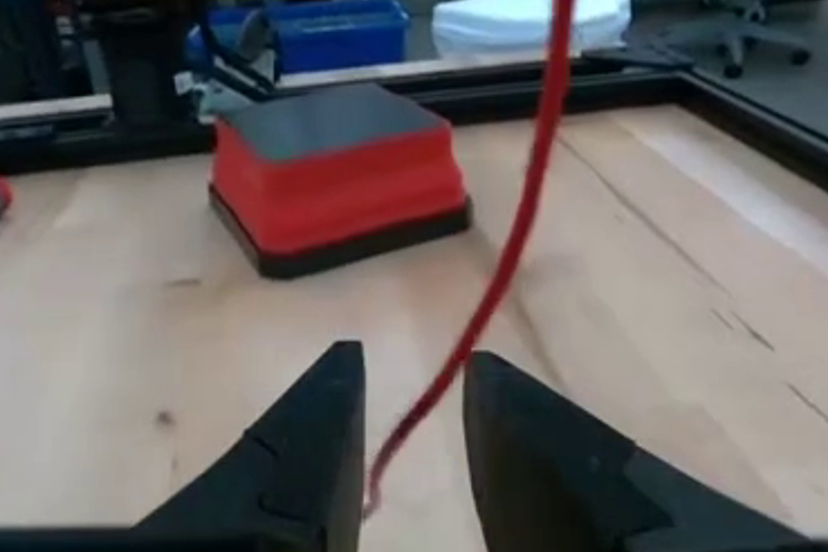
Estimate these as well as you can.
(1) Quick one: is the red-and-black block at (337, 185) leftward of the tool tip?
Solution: yes
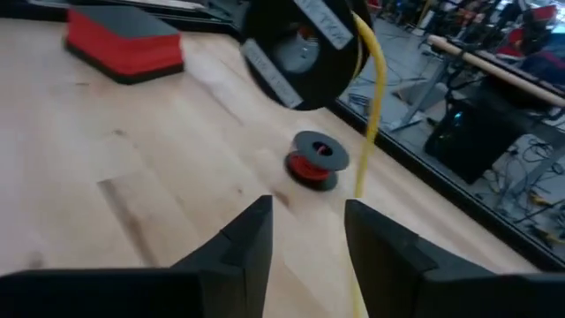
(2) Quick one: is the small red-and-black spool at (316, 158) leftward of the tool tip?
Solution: no
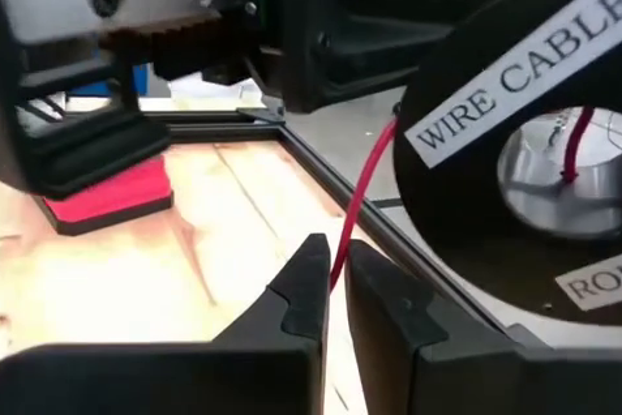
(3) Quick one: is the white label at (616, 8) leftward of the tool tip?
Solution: no
